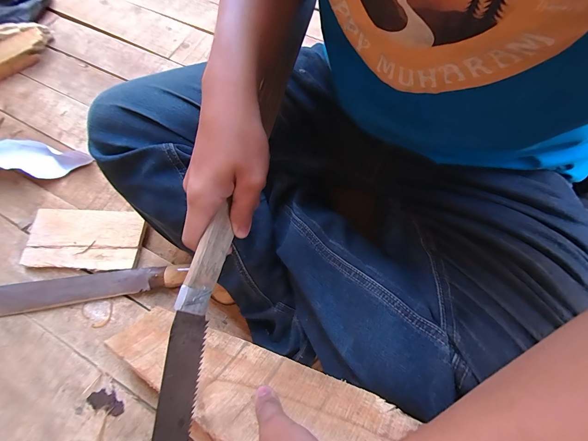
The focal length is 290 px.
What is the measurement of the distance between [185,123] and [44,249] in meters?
0.341

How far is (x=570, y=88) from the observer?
16.6 centimetres

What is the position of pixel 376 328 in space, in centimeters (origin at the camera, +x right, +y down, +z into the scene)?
(6.5, 8.5, 22.8)

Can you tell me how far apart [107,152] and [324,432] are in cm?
33.4

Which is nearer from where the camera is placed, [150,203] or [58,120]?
[150,203]

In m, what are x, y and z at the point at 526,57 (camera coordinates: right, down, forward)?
(0.140, -0.098, 0.174)

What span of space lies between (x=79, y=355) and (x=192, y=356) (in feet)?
0.942

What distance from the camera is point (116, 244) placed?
1.475ft

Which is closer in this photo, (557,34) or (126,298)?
(557,34)

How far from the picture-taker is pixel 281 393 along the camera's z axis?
250 mm

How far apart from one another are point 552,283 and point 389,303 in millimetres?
122

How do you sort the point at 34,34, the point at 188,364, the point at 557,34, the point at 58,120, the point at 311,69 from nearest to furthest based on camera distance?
the point at 557,34 < the point at 188,364 < the point at 311,69 < the point at 58,120 < the point at 34,34

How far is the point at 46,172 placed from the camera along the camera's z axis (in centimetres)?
54.7

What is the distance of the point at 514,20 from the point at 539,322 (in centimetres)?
19.2

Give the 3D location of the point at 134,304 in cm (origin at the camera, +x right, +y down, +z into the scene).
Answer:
(-23.4, 12.4, 42.5)

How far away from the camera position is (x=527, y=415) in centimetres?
10.9

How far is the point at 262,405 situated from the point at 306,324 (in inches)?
3.63

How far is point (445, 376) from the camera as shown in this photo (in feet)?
0.620

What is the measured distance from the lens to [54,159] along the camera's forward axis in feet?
1.769

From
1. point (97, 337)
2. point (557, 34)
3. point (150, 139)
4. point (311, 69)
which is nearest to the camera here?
point (557, 34)

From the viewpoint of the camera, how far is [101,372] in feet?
1.276

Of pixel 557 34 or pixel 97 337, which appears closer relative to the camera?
pixel 557 34

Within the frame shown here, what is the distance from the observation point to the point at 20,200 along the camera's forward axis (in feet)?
1.648
